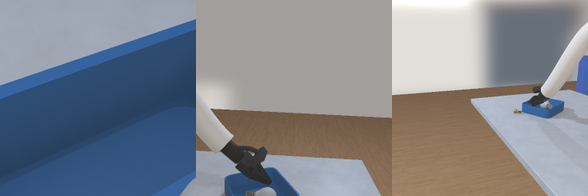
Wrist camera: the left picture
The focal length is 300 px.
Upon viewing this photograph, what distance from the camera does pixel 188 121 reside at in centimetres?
14.7

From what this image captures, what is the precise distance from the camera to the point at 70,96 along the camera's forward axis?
0.104m

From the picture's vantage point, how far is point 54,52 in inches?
6.89

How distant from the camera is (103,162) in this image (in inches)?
4.95

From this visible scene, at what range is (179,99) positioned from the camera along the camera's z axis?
6.13 inches

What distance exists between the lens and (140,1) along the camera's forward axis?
22.2cm

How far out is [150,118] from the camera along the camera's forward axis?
0.145 m

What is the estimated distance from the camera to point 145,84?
0.420ft
